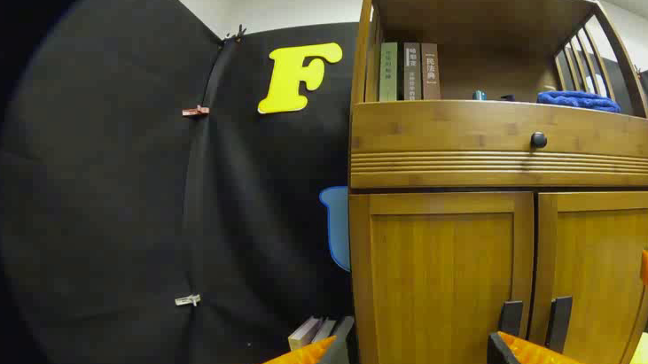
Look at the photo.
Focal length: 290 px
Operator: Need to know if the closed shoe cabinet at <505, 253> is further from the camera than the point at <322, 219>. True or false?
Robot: False.
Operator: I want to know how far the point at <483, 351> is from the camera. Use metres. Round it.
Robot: 0.32
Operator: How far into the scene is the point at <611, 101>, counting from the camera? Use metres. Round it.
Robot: 0.32
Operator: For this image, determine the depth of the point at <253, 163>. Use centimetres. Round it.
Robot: 93
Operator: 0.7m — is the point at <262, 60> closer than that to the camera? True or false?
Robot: False.
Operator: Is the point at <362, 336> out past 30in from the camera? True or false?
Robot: False.
